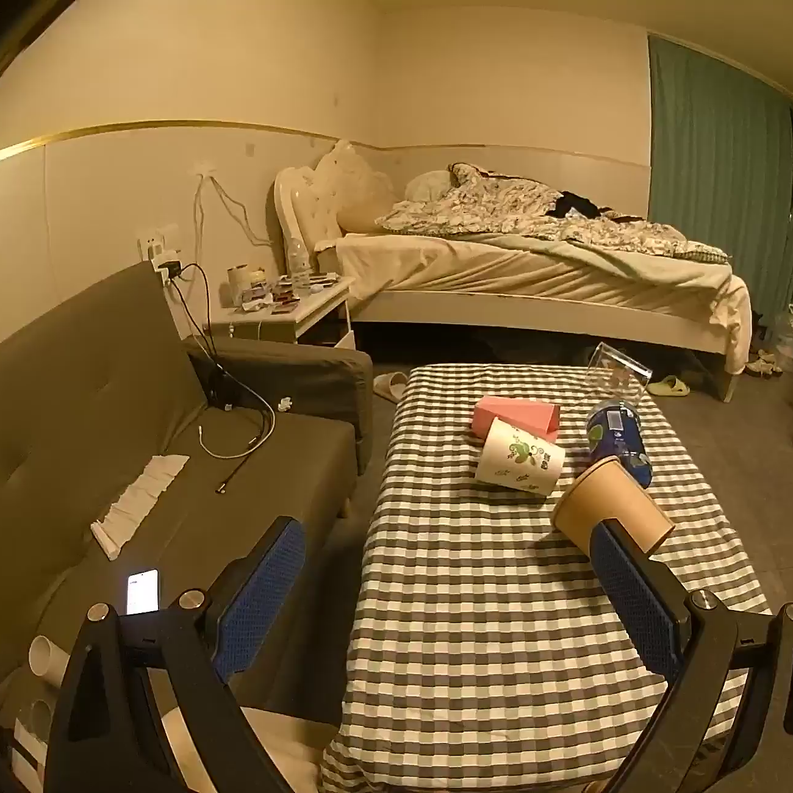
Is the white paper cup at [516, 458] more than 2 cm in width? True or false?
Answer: true
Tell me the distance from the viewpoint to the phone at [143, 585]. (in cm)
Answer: 43.8
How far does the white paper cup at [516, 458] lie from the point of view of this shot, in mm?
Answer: 362
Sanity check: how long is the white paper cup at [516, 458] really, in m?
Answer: 0.082
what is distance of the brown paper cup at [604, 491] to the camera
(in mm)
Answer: 291
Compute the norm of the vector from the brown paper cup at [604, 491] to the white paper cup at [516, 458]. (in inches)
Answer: 3.9
